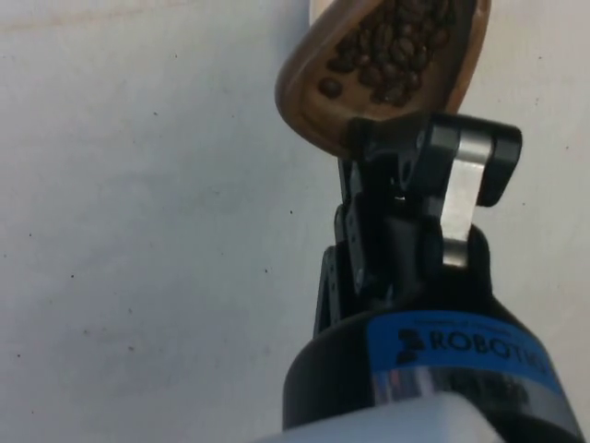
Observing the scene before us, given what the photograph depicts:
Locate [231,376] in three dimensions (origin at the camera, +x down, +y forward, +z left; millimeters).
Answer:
(141, 549, 64)

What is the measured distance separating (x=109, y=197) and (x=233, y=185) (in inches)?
4.05

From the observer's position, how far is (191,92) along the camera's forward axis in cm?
43.5

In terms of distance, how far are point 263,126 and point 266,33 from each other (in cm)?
7.0

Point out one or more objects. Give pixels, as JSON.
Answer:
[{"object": "cup", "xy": [324, 101]}]

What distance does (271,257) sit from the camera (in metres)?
0.499

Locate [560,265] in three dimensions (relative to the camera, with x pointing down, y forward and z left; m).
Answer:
(0.031, 0.520, -0.243)

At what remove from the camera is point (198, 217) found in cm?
47.8

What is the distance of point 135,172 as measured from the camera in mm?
458

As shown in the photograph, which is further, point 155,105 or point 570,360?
point 570,360

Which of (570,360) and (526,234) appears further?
(570,360)

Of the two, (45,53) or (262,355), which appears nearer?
(45,53)

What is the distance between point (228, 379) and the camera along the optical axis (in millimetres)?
551

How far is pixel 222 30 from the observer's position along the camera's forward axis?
41.8 cm

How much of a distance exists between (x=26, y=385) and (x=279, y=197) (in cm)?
30.6

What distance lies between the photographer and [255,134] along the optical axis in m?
0.452

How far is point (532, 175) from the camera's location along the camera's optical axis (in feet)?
1.578

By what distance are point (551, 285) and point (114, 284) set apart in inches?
15.79
